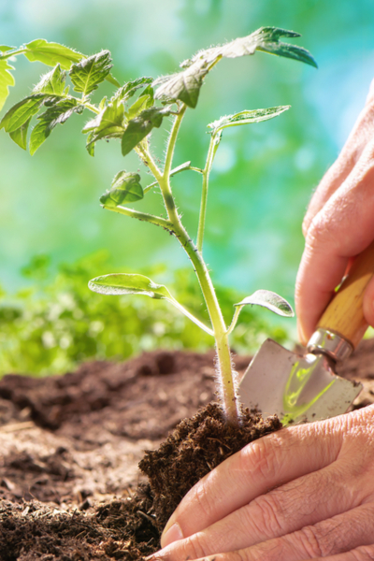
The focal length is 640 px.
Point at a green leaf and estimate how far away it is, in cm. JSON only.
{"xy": [231, 50], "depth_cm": 22.7}
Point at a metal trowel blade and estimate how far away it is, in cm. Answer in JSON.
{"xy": [294, 385], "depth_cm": 34.3}
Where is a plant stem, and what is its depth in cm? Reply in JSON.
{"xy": [203, 280], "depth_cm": 26.5}
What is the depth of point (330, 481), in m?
0.254
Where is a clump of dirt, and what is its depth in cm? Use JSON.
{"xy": [197, 453], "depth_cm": 26.7}
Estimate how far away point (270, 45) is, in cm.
22.6
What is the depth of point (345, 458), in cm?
26.2
